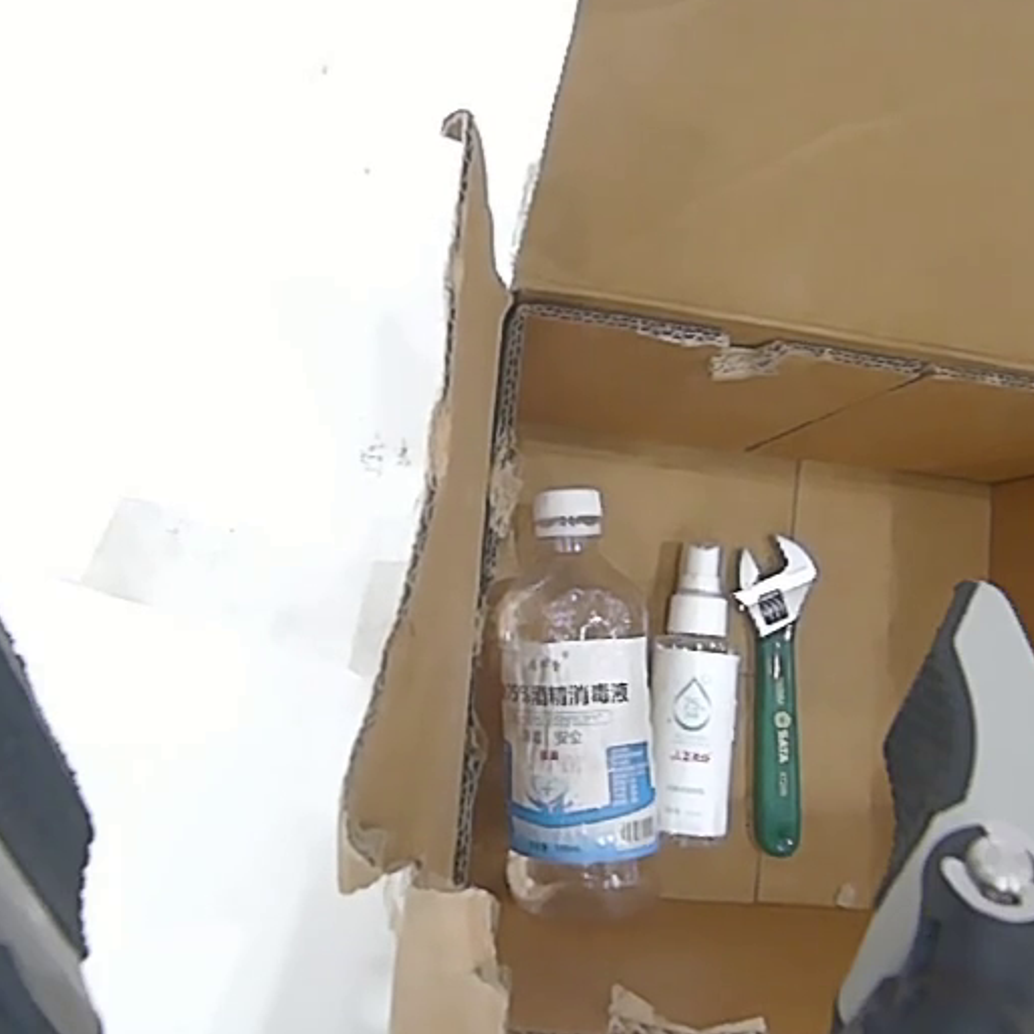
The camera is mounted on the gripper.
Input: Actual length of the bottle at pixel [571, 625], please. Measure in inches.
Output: 6.8 inches
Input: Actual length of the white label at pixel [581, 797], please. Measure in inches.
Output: 3.6 inches
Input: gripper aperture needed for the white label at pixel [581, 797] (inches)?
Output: 2.3 inches
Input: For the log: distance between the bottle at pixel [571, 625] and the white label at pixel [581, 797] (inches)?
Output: 2.7 inches
